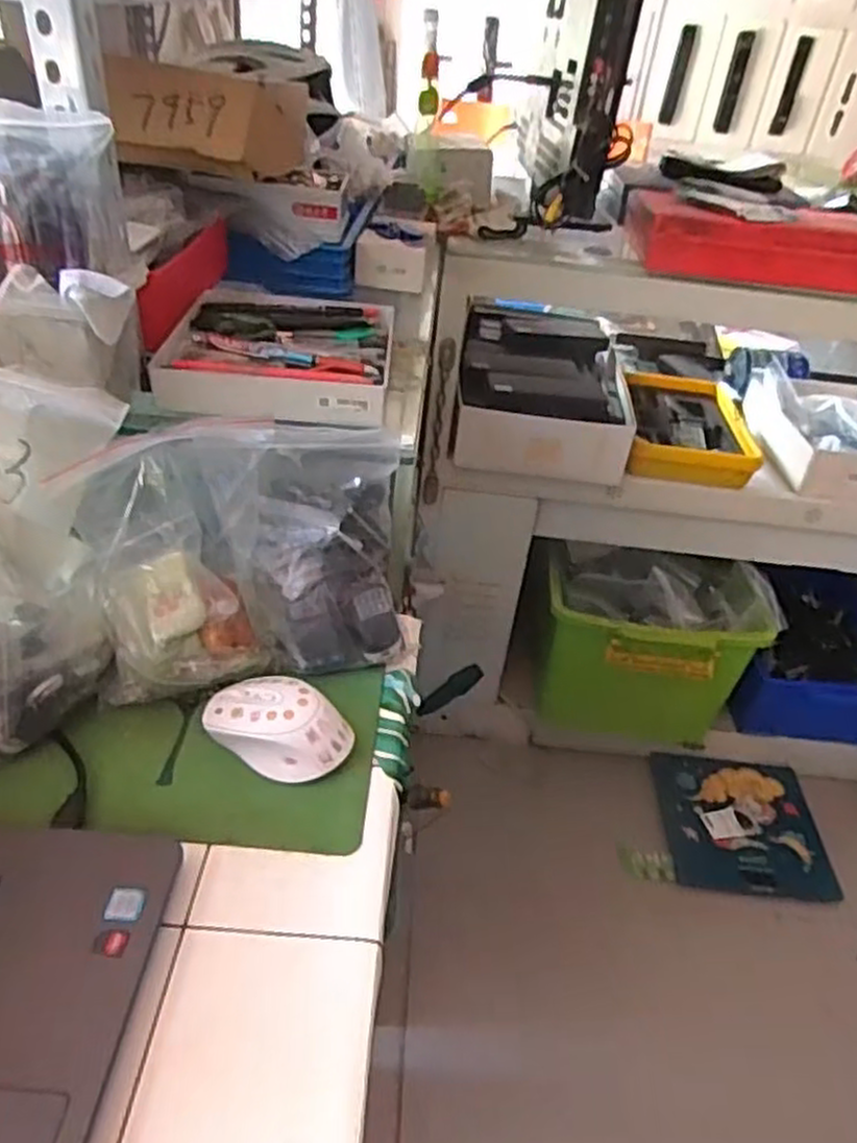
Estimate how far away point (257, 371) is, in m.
0.62
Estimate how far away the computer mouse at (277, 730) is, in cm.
52.0
